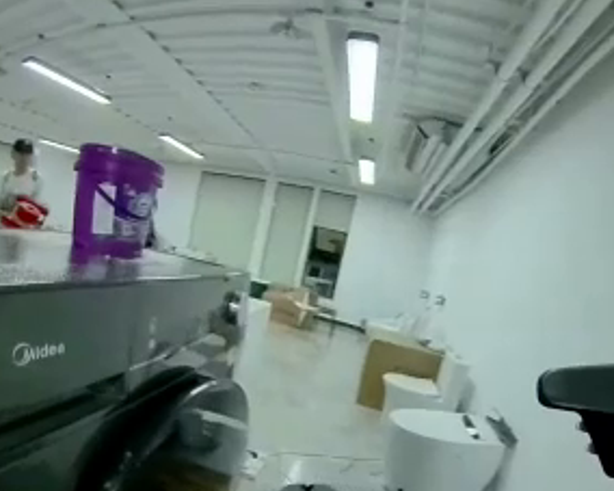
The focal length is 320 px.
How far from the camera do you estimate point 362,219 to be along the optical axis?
16.608 feet

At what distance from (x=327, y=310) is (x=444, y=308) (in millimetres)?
1910

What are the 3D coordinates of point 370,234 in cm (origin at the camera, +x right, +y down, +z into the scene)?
(96.7, -18.0, 501.6)

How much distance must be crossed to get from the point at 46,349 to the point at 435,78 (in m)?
3.012

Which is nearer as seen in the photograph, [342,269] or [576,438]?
[576,438]

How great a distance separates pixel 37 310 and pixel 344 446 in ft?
7.229

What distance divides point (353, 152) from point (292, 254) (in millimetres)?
1716

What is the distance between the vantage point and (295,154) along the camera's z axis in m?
5.070

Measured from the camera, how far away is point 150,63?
309.5cm

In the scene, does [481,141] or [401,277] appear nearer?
[481,141]

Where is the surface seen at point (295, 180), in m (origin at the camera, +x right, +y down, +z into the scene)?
(-0.182, -1.012, 5.189)

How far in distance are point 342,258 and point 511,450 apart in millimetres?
3831

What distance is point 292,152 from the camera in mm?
5095

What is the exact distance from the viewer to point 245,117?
428.5cm

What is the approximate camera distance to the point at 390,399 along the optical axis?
2.275 metres

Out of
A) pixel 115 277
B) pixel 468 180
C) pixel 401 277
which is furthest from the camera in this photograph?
pixel 401 277

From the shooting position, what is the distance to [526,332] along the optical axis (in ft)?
5.503

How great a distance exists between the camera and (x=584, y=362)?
1095 mm

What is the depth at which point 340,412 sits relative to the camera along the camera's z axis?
7.938 feet

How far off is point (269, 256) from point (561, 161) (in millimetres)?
4007

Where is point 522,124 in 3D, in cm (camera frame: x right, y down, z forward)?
(157.7, -97.5, 224.0)

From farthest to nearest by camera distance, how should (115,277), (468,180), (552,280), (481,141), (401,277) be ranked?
(401,277)
(468,180)
(481,141)
(552,280)
(115,277)

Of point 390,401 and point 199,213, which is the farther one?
point 199,213
